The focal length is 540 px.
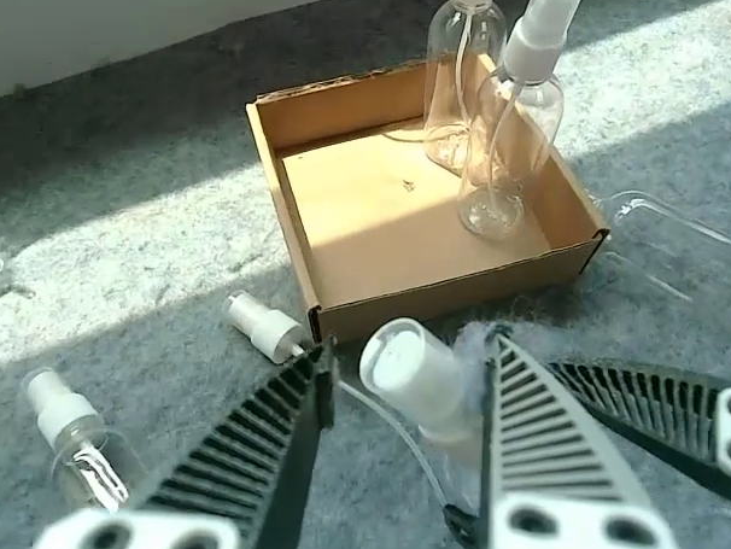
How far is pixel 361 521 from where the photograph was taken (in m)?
0.235

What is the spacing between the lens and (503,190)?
1.022 ft

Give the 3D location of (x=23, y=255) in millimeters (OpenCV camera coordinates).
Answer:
(-201, -11, 320)

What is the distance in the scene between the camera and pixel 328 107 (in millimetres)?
339

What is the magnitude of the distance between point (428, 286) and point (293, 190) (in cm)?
12.5

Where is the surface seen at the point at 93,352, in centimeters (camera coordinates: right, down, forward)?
(-14.2, 4.1, 28.4)

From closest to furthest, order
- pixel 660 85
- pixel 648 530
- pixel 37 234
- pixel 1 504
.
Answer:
pixel 648 530
pixel 1 504
pixel 37 234
pixel 660 85

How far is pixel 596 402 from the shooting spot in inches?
5.69

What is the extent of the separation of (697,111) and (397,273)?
9.12 inches

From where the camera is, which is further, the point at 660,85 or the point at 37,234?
the point at 660,85

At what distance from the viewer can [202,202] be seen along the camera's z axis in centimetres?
33.5

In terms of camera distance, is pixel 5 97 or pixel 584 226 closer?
pixel 584 226

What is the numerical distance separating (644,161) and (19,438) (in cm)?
37.6

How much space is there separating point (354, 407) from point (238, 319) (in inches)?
2.87

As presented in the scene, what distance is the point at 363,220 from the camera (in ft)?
1.048

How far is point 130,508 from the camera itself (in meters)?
0.082

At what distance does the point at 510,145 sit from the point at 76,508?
26.3cm

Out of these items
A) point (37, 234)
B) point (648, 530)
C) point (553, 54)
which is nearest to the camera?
point (648, 530)

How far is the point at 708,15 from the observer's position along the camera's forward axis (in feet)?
1.349

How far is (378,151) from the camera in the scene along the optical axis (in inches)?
13.71

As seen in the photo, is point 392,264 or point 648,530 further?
point 392,264

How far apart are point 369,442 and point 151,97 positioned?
29.1 cm

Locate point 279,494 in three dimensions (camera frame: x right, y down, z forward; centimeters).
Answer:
(-1.4, 3.7, 9.1)
